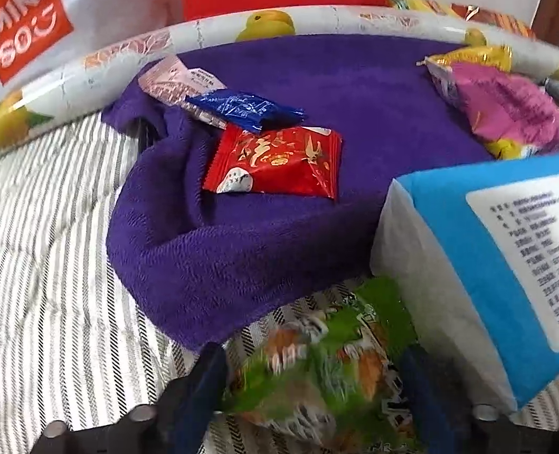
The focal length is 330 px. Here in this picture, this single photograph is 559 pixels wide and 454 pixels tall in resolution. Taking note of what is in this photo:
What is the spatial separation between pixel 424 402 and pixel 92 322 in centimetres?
14.8

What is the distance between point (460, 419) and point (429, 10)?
18.61 inches

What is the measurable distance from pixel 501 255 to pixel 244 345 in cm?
10.4

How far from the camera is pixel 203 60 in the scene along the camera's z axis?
23.6 cm

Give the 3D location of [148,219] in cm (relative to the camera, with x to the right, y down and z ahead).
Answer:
(-5.2, -0.4, 12.2)

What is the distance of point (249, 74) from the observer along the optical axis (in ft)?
0.811

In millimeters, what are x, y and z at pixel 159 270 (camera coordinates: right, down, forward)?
(-43, 15, 110)

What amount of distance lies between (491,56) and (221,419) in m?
0.333

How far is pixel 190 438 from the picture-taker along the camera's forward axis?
0.229ft

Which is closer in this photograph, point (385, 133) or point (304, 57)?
point (385, 133)

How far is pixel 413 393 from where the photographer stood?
0.085 meters

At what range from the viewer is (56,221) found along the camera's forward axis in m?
0.177

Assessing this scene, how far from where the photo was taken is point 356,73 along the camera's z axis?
0.871ft

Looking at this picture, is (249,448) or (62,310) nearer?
(249,448)

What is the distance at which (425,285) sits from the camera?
0.101 meters

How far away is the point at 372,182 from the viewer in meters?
0.179

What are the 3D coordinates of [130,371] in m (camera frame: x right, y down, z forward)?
(-0.067, 0.061, 0.122)

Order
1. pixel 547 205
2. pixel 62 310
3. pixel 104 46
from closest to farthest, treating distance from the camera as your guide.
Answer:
pixel 547 205 < pixel 62 310 < pixel 104 46

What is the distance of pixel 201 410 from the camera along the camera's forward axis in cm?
8.1

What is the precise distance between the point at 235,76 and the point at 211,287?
0.639ft

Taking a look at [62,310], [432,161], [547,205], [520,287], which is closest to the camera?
[520,287]

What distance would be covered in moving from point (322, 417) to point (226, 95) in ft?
0.583

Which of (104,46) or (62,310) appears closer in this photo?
(62,310)
